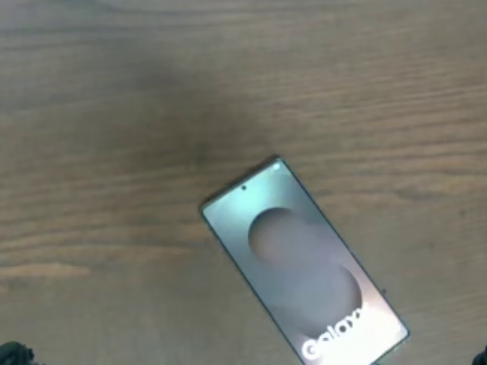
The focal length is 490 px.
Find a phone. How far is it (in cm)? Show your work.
Location: (339, 325)
Edges: (262, 303), (345, 247)
Span in the image = sqrt((345 - 262)**2 + (303 - 247)**2) = 100 px
Actual span ~ 7.3 cm
Distance from the camera = focal length * actual span / span in the image = 490 * 7.3 / 100 = 35.8 cm
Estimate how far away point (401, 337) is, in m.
0.344
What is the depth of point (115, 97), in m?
0.397
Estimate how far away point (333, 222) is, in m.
0.375
